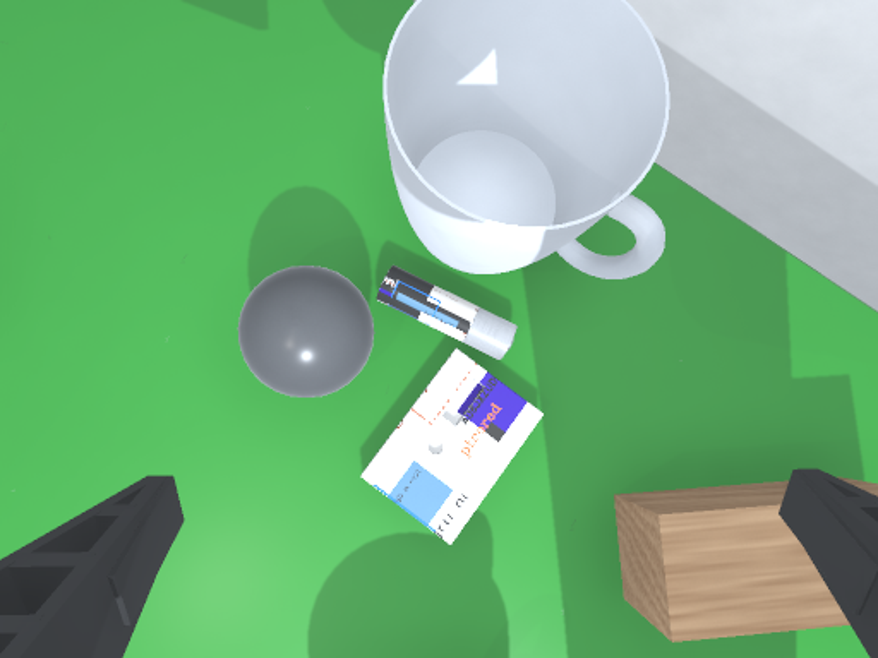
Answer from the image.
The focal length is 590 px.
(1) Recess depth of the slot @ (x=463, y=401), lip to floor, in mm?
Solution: 5 mm
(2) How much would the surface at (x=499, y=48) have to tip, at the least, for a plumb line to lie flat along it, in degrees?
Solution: 4 degrees
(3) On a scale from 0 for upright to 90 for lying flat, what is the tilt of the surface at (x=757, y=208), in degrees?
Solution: 0 degrees
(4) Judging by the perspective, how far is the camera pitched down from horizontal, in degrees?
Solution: 82 degrees
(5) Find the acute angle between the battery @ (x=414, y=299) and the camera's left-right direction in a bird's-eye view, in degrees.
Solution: 26 degrees
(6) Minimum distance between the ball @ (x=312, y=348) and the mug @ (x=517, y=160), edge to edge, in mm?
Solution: 35 mm
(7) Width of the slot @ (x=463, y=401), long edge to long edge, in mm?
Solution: 8 mm
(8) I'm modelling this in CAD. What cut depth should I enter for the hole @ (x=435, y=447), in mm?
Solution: 4 mm
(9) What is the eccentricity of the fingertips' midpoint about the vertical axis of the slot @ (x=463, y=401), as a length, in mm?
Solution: 21 mm
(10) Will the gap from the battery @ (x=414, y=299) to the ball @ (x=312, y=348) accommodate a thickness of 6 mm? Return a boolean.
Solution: True
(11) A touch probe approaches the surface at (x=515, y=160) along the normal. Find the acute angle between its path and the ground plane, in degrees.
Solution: 90 degrees
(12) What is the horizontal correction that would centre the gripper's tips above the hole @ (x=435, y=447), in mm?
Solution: 4 mm
